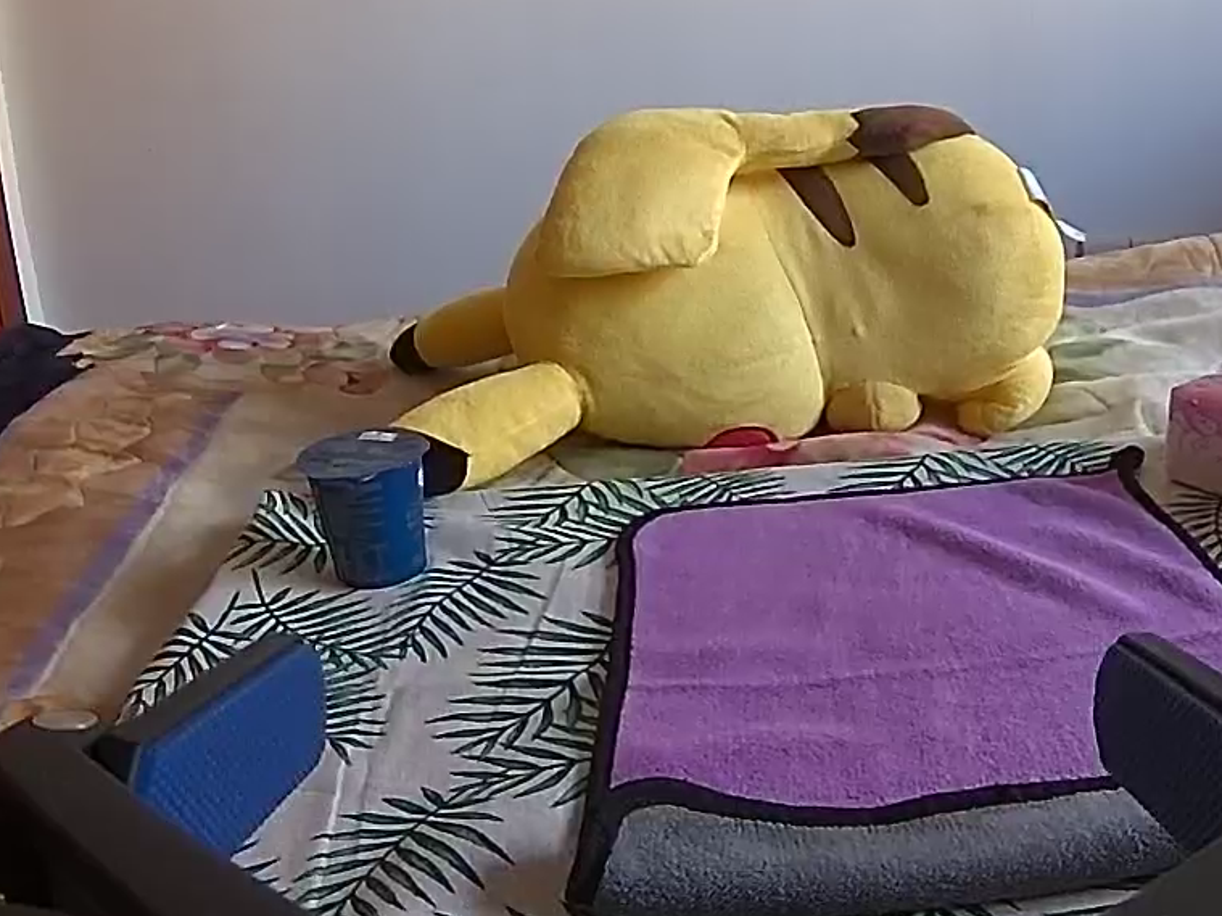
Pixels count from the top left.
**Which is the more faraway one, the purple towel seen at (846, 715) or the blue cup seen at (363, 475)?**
blue cup

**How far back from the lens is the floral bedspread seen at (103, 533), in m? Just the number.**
0.629

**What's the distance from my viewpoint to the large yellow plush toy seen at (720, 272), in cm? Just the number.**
75.2

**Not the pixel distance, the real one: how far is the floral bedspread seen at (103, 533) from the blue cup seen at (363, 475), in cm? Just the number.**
20.7

